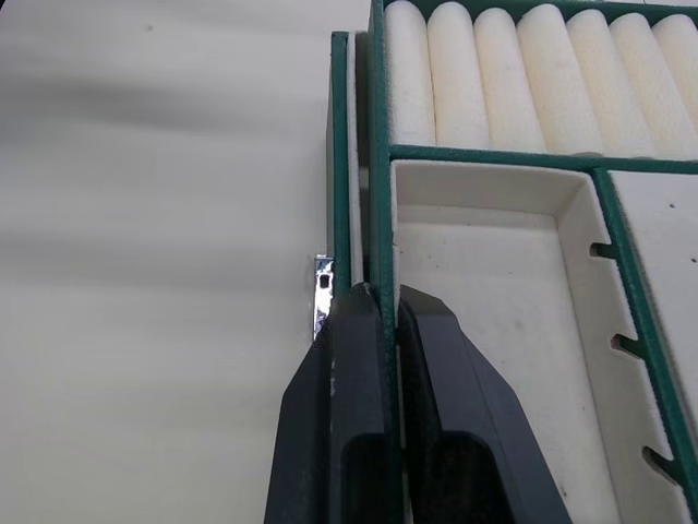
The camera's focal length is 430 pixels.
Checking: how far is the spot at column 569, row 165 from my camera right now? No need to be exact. The spot at column 569, row 165 sits 11 cm from the camera.
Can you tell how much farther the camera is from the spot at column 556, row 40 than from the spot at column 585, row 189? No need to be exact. From the camera, the spot at column 556, row 40 is more distant than the spot at column 585, row 189 by 2 cm.
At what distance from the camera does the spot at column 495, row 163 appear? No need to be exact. The camera sees the spot at column 495, row 163 at a depth of 11 cm.
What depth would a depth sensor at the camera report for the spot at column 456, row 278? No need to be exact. From where the picture was taken, the spot at column 456, row 278 is about 12 cm away.
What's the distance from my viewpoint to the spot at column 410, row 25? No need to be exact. From the lens, the spot at column 410, row 25 is about 14 cm away.
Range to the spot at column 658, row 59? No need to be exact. In this image, the depth of the spot at column 658, row 59 is roughly 14 cm.
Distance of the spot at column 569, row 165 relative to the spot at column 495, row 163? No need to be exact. Straight-line distance, the spot at column 495, row 163 to the spot at column 569, row 165: 2 cm.
